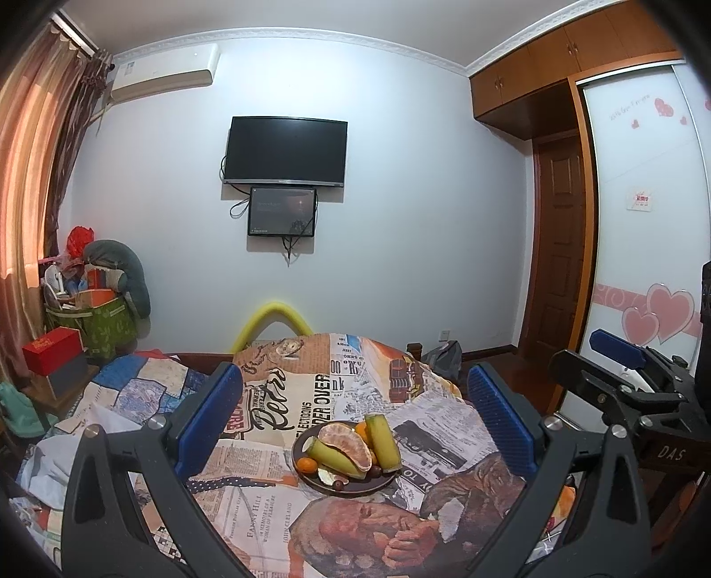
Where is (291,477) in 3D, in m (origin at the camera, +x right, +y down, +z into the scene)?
(-0.108, 0.314, 0.362)

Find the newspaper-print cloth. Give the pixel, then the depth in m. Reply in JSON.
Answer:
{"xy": [284, 400], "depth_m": 0.640}

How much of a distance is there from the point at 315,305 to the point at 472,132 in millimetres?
1829

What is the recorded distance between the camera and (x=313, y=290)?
171.5 cm

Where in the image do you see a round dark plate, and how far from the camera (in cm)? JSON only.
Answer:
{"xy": [355, 487], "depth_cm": 35.7}

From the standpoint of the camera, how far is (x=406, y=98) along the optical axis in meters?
1.633

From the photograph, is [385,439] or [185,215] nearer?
[385,439]

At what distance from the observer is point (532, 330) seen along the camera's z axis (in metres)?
2.066

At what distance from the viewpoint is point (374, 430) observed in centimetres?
41.9

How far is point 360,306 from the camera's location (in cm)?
182.2

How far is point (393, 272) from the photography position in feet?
6.043

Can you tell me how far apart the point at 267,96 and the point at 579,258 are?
8.283ft

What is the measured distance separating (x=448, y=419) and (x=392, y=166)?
1602 mm

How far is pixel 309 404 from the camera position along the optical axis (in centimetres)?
63.6

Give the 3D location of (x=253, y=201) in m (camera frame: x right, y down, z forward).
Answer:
(-0.594, -0.492, 1.439)

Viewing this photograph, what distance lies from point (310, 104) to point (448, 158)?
106.1cm

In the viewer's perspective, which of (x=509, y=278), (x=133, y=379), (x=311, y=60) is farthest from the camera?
(x=509, y=278)

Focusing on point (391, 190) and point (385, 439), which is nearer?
point (385, 439)

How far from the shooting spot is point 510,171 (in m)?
1.983
